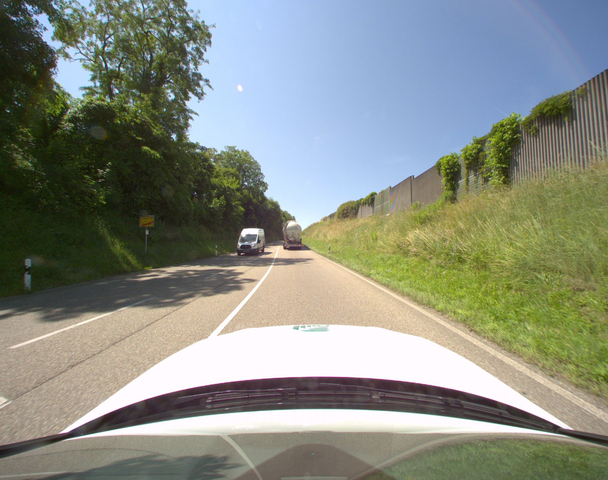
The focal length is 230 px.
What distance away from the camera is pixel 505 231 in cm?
697

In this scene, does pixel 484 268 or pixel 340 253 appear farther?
pixel 340 253

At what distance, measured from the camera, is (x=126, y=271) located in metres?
11.6

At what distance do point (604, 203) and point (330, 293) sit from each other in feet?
22.0

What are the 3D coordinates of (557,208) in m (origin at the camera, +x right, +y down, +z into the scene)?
(6.92, -0.83, 6.33)

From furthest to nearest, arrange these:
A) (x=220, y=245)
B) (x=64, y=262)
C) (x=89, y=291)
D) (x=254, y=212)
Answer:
(x=254, y=212) > (x=220, y=245) > (x=64, y=262) > (x=89, y=291)

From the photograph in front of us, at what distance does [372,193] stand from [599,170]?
2615cm

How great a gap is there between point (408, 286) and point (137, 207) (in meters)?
18.2

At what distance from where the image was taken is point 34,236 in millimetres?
9215

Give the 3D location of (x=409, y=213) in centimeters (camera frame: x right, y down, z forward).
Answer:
(734, -181, 1643)

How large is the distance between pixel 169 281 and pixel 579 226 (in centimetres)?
1264

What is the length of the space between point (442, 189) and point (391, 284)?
45.0 ft

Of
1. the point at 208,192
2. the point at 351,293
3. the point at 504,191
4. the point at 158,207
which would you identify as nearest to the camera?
the point at 351,293

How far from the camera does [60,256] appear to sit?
939 cm

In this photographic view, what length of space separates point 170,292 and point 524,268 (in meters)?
9.65

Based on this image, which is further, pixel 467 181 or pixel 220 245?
pixel 220 245

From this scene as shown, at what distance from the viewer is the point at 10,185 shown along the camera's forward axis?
32.5ft

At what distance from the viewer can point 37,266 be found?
28.1 ft

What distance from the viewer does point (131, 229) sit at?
15.1 m

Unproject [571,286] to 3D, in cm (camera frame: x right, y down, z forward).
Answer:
(498, 88, 429)

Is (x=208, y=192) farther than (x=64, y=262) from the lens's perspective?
Yes

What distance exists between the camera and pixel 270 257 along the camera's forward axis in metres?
19.3

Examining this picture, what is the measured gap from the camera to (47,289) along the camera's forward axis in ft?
26.3
